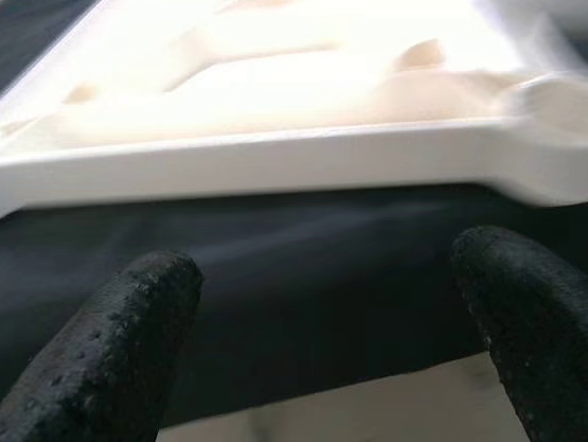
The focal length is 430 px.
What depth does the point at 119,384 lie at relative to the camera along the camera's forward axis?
0.06 meters

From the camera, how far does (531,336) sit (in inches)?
2.86

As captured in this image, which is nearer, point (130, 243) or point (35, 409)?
point (35, 409)

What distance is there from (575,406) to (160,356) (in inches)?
2.61

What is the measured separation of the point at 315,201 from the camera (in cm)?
19.0

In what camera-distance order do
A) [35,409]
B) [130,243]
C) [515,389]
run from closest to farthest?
[35,409], [515,389], [130,243]

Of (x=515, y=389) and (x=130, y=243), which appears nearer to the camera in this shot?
(x=515, y=389)

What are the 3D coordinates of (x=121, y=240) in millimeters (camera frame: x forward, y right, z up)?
(204, -82, -9)

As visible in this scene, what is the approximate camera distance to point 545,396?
0.07 meters

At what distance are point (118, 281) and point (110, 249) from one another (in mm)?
137

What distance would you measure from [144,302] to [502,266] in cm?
6.5

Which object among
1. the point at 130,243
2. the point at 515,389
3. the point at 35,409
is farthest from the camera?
the point at 130,243

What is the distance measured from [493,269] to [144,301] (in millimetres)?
65

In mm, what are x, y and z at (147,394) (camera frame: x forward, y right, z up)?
(70, -24, -28)

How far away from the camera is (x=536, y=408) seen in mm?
71

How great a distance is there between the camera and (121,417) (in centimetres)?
6.3

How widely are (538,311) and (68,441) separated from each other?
7.2 centimetres

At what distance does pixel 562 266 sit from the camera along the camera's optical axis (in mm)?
73

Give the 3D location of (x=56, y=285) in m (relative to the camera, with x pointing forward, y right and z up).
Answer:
(0.199, -0.110, -0.030)

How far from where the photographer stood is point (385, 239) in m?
0.18

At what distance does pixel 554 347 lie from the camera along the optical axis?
0.220ft

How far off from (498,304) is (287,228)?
0.11m
